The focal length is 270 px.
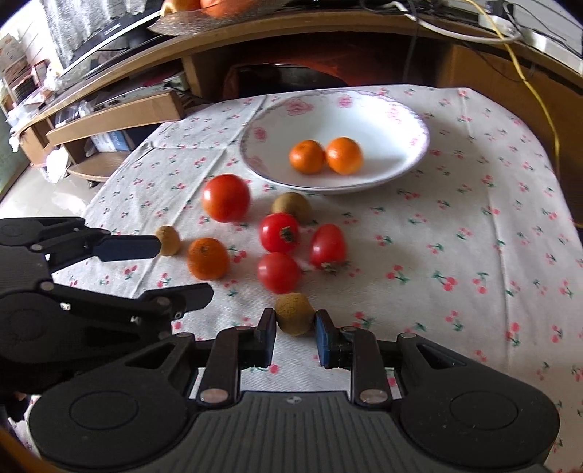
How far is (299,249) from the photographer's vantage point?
20.7cm

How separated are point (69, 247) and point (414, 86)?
40.9cm

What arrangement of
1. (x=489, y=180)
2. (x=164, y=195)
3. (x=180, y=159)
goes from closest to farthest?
(x=489, y=180) → (x=164, y=195) → (x=180, y=159)

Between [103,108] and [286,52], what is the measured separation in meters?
0.459

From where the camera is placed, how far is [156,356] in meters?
0.076

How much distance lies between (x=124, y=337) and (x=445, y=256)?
20.7 cm

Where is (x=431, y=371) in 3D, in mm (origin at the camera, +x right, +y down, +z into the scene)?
(38, 33, 63)

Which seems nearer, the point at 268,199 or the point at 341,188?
the point at 341,188

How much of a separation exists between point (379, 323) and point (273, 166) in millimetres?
172

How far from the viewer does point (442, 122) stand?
10.66 inches

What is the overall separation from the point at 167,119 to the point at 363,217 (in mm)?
393

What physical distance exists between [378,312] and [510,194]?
18.6 cm

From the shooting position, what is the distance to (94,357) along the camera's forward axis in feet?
0.251

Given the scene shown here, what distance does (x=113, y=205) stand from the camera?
0.944 feet

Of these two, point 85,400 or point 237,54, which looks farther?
point 237,54

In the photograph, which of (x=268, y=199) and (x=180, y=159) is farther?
(x=180, y=159)

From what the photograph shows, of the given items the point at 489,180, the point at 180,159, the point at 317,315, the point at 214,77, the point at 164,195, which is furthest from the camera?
the point at 214,77

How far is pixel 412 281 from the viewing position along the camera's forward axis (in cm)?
17.6

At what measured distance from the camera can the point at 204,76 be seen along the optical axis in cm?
38.5

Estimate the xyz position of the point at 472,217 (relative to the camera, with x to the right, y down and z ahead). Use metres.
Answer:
(0.152, -0.031, 0.195)

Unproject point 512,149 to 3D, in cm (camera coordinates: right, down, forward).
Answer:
(26.2, -12.4, 22.7)

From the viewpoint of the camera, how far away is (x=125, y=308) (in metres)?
0.106

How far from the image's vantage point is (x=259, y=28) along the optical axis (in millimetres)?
271
